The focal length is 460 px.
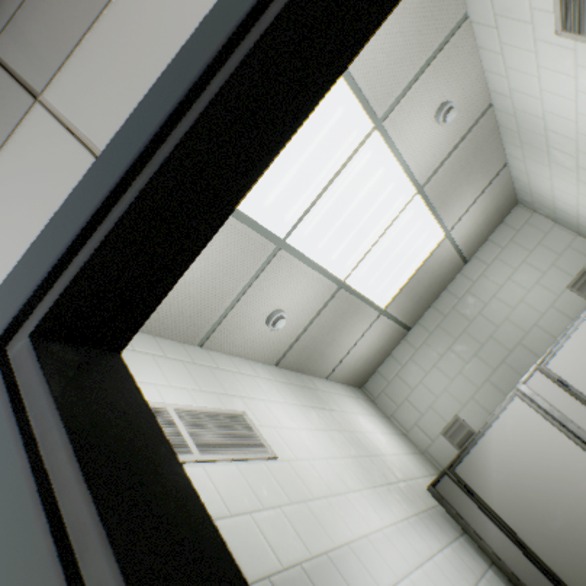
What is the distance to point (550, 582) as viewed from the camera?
138 inches

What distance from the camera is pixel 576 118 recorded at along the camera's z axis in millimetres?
3091

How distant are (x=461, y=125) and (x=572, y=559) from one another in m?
3.13

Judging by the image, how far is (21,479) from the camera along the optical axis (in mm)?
654

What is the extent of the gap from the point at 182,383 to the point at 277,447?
0.68 meters

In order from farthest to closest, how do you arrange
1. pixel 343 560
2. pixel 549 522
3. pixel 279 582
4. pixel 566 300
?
pixel 566 300
pixel 549 522
pixel 343 560
pixel 279 582

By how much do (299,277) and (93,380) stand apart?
2.68 metres

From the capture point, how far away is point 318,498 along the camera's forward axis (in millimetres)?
2670

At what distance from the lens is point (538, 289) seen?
5036 millimetres

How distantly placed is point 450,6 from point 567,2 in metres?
0.68

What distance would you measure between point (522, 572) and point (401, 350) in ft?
7.91

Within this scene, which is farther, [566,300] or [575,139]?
[566,300]

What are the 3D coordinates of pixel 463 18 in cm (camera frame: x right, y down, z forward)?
(109, -177, 283)

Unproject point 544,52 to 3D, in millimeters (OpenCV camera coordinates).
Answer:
(1508, -1451, 2694)

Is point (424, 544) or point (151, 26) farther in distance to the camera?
point (424, 544)

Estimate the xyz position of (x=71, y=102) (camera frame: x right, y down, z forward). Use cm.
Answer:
(-48, -41, 94)

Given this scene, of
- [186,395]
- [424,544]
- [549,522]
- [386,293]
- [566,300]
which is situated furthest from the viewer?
[566,300]

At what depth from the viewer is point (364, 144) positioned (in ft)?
9.78

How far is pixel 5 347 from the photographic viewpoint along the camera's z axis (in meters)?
0.80

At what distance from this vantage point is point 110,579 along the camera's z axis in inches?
22.3

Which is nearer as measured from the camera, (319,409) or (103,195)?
(103,195)

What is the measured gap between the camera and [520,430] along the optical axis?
3687 mm

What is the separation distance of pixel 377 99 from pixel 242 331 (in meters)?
1.84
